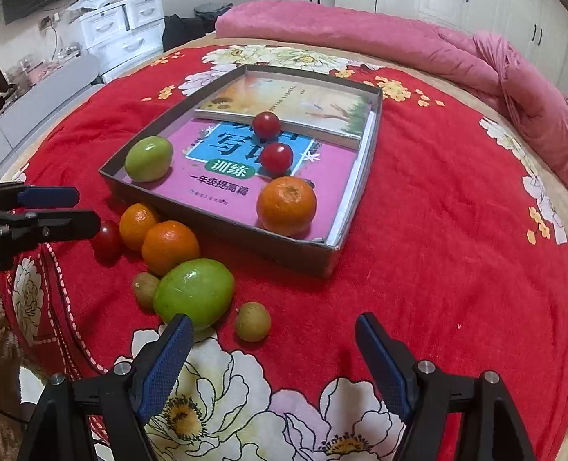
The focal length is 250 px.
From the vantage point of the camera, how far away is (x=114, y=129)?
30.3 centimetres

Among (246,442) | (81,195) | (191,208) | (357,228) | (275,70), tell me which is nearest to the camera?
(246,442)

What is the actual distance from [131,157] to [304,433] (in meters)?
0.25

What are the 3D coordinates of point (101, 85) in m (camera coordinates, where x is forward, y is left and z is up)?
(0.879, 0.929, 0.779)

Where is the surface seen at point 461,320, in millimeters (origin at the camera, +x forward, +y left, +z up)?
(139, -129, -62)

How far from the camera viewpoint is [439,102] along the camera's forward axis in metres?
0.33

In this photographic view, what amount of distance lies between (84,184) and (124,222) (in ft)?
0.42

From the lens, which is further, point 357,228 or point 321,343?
point 357,228

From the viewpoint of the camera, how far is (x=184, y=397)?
0.12 meters

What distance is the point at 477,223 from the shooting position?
0.633 ft

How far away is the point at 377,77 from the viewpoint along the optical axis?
37.7 cm

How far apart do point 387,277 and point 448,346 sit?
6.8cm

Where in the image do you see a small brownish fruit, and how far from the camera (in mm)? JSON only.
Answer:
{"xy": [252, 321], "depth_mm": 135}

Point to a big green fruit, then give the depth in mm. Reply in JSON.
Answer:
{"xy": [194, 293], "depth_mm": 134}

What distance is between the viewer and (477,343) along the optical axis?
0.13m

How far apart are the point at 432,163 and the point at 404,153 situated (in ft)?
0.11

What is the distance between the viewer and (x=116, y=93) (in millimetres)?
366

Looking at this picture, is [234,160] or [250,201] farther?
[234,160]

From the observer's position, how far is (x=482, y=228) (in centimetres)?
18.9
